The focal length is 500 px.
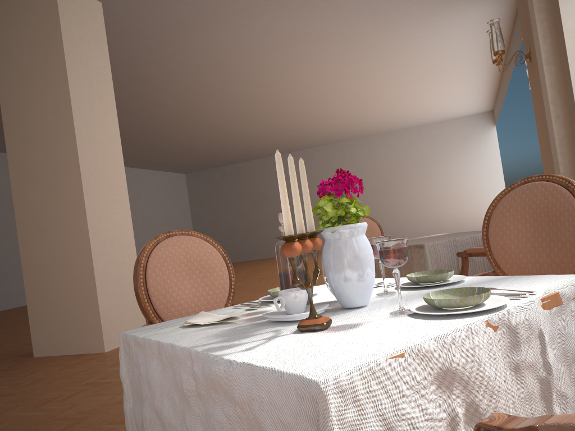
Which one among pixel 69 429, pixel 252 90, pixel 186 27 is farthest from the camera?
pixel 252 90

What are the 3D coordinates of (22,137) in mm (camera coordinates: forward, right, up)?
(4953, -2634, 839)

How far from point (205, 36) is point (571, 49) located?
5.53 m

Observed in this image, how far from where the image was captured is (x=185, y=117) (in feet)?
39.6

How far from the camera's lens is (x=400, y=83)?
1180cm

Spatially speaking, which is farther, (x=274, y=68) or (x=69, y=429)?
(x=274, y=68)

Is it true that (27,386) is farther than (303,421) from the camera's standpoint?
Yes

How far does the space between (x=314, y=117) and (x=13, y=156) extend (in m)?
9.95

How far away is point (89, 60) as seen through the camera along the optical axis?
5061 millimetres

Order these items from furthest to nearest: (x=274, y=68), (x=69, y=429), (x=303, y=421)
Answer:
(x=274, y=68) → (x=69, y=429) → (x=303, y=421)

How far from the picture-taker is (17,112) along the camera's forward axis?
16.3 feet

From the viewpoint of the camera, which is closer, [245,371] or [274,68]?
[245,371]

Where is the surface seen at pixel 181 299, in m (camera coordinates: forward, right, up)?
(1.79, -0.38, -0.28)

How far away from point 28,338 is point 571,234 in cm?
668

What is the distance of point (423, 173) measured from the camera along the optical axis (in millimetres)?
17782

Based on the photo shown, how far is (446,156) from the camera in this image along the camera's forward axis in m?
17.5

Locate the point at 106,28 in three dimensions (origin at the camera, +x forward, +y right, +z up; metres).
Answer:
(6.82, -2.47, 2.65)

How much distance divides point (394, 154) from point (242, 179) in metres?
6.16

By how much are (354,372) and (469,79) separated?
13.1 metres

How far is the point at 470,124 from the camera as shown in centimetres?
1720

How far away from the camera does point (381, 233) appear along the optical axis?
14.2 ft

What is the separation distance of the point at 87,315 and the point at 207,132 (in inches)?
387

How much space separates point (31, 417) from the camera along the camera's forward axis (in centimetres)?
295
